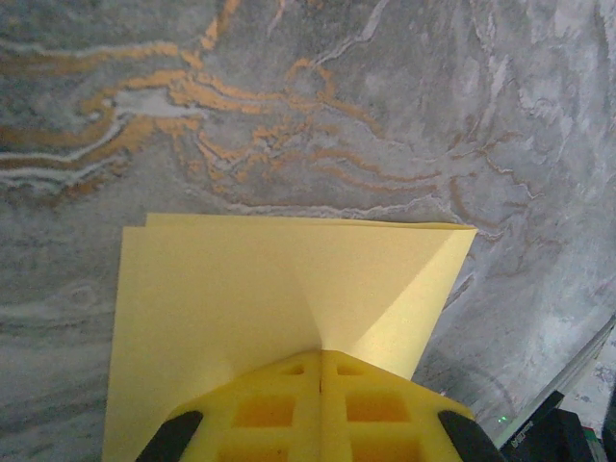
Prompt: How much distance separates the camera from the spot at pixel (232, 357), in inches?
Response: 2.9 inches.

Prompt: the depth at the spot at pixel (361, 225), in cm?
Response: 8.2 centimetres.

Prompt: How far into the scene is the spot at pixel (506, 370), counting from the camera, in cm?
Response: 23.0 centimetres.

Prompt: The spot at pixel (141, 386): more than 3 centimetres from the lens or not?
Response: Yes.

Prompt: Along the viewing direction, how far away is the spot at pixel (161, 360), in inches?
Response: 2.5 inches.

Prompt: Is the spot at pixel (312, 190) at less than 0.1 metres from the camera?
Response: Yes.

